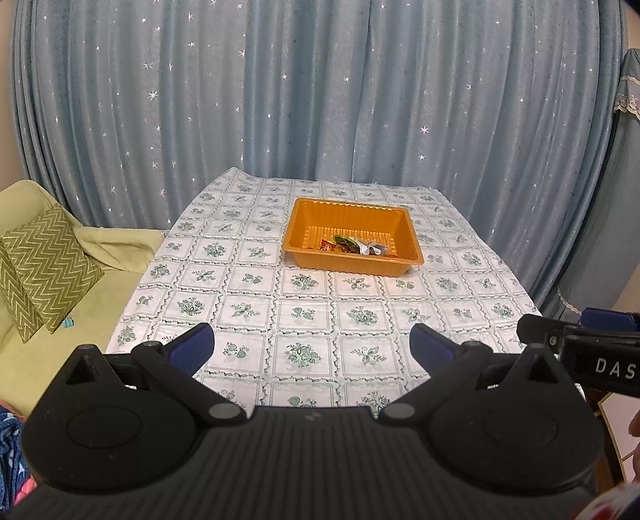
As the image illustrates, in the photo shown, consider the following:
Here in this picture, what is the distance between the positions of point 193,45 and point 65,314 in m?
1.041

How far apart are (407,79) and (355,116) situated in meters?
0.238

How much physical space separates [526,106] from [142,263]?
64.71 inches

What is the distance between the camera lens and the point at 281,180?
1.004m

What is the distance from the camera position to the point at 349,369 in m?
0.416

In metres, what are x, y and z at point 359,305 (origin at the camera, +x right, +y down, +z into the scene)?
(0.086, 0.095, 0.529)

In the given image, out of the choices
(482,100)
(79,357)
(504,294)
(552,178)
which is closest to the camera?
(79,357)

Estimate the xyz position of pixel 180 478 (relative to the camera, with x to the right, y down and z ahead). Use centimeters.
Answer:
(-2.3, 4.0, 3.8)

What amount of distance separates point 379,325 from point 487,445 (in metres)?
0.461

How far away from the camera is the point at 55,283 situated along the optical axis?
0.775 meters

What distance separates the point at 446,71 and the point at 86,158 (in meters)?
1.438

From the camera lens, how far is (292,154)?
1.044m

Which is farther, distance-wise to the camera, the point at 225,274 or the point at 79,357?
the point at 225,274

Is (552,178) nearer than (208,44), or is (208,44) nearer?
(208,44)

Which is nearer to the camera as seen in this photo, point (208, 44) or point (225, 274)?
point (225, 274)

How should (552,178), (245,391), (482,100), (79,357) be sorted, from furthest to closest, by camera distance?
(552,178) → (482,100) → (245,391) → (79,357)

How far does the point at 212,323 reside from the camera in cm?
47.0

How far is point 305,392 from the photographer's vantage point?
0.379 metres

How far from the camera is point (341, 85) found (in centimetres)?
83.5

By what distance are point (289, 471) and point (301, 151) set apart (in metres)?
1.074

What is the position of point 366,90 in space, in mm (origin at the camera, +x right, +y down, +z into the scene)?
(179, -534, 867)

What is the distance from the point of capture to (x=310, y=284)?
0.572 meters

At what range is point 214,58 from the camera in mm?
794
